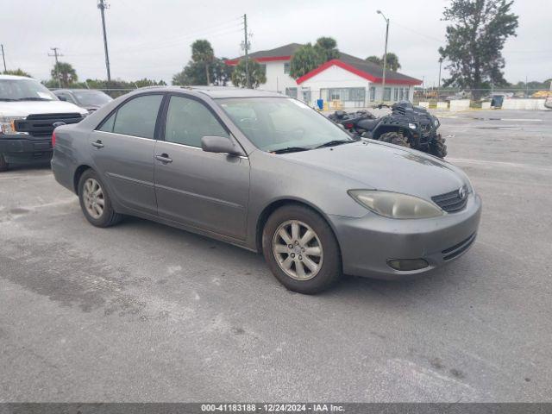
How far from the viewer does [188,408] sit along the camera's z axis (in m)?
2.30

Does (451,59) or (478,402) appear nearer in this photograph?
(478,402)

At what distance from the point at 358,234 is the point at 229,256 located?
1.60m

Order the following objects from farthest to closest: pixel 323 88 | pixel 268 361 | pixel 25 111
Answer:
1. pixel 323 88
2. pixel 25 111
3. pixel 268 361

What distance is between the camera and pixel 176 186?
416cm

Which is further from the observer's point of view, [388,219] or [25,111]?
[25,111]

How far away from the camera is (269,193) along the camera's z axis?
3518mm

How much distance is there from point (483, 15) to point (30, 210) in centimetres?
6464

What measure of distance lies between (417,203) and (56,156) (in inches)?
177

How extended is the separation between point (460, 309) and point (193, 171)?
2473 millimetres

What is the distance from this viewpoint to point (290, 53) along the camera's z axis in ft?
197

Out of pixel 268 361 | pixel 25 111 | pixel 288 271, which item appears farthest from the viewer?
pixel 25 111

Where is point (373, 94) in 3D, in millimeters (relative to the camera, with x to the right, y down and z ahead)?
(10438, -12001, 47312)

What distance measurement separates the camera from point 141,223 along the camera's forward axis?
17.7 ft

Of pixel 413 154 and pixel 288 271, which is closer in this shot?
pixel 288 271

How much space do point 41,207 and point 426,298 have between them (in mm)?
5265

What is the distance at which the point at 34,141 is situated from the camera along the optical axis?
8.38 m

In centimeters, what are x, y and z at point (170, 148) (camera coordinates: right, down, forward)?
(-101, -56, 423)

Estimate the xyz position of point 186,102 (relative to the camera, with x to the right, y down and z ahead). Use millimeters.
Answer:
(-868, -1018, 4312)

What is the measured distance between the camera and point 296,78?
51.9 metres

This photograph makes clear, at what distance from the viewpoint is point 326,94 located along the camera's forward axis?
4625 centimetres

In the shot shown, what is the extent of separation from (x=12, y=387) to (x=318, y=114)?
12.5ft

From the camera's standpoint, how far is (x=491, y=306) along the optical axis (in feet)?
10.8
